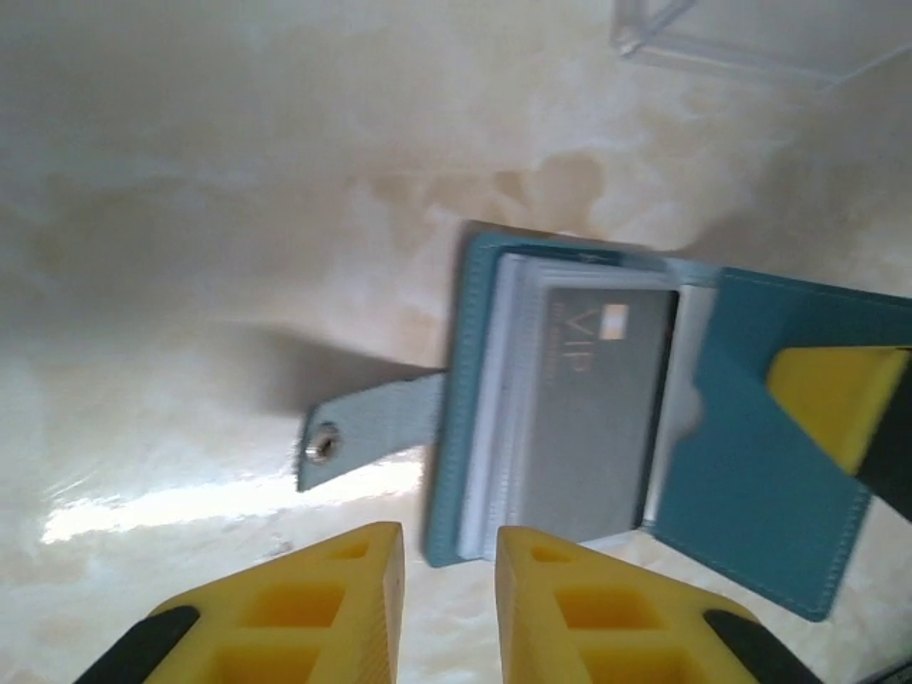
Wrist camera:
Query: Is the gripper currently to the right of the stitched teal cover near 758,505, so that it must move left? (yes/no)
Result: No.
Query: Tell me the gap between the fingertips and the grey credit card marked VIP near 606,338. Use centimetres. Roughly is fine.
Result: 10 centimetres.
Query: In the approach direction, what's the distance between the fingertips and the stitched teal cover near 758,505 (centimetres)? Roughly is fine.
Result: 7 centimetres.
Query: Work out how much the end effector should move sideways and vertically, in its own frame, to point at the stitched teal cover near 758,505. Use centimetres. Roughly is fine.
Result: Right 10 centimetres, then down 5 centimetres.
